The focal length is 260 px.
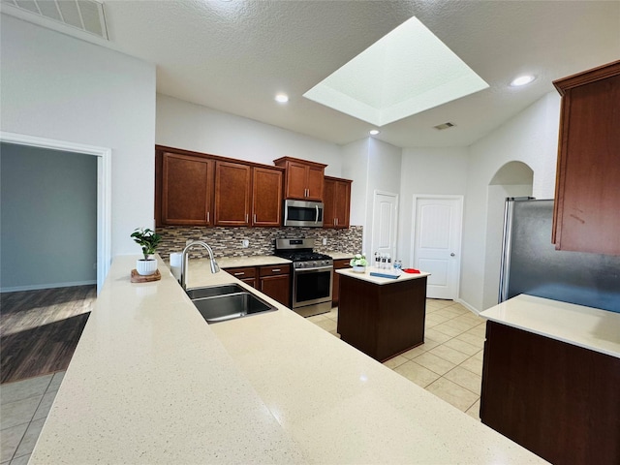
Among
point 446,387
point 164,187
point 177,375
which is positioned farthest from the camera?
point 164,187

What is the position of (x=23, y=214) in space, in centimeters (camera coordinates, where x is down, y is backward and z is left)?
(-33, -482, 535)

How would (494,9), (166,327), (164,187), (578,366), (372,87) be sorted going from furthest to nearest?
(372,87), (164,187), (494,9), (578,366), (166,327)

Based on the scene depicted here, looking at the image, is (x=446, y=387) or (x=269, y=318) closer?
(x=269, y=318)

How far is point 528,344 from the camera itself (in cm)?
160

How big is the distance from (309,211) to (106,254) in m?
2.71

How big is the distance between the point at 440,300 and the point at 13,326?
655 centimetres

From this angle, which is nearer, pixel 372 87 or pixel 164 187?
pixel 164 187

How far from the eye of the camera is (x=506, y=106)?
127 inches

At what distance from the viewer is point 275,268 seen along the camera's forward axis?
3.62m

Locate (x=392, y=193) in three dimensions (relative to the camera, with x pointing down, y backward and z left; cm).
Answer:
(-78, -515, -165)

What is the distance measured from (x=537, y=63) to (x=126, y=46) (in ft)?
12.2

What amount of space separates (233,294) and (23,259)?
18.1 ft

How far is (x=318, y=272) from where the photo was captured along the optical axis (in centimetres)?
397

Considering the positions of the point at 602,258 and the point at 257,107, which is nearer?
the point at 602,258

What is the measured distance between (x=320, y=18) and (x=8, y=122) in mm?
2550

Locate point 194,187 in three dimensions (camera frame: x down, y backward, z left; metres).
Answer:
(-0.57, -3.27, 1.47)

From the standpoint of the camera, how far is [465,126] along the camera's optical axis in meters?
3.90

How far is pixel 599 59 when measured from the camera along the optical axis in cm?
228

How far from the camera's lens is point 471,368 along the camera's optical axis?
105 inches

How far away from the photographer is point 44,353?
2695 millimetres

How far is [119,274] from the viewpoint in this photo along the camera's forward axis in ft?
5.78

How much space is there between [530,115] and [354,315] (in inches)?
128
